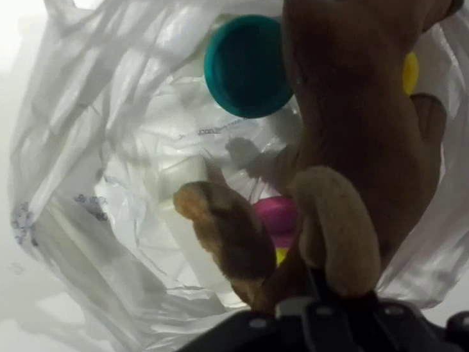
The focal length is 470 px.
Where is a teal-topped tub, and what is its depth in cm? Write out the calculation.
Location: (249, 67)
Edges: (236, 17), (254, 118)
Size in pixels = √((254 - 236)² + (118 - 17)²) = 103 px
Physical size ≈ 4.9 cm
Depth = focal length × physical size / size in pixels = 470 × 4.9 / 103 = 22.4 cm
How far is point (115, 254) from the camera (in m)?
0.331
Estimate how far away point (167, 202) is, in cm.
32.6
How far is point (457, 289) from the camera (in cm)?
42.8
